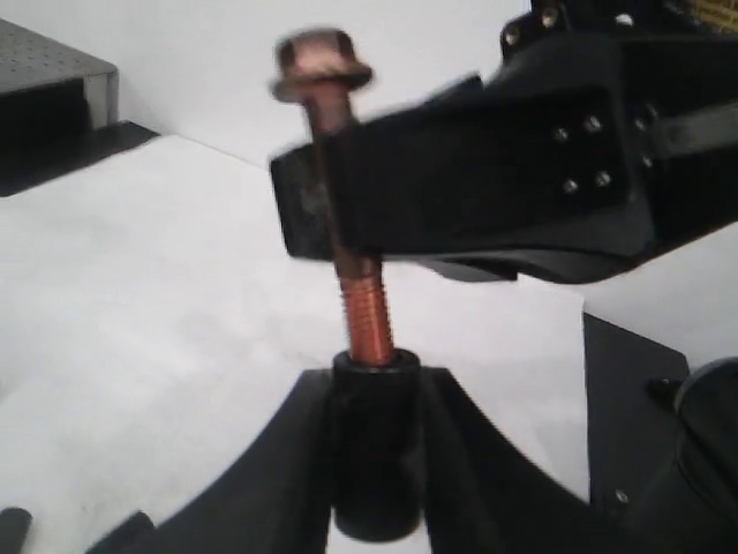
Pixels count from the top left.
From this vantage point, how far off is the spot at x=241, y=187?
695 mm
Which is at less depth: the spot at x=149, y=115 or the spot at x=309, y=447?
the spot at x=309, y=447
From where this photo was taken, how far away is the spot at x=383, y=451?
103 mm
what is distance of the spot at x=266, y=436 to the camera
89 mm
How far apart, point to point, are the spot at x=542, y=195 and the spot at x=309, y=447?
65 mm
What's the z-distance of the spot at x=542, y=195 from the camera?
113 mm
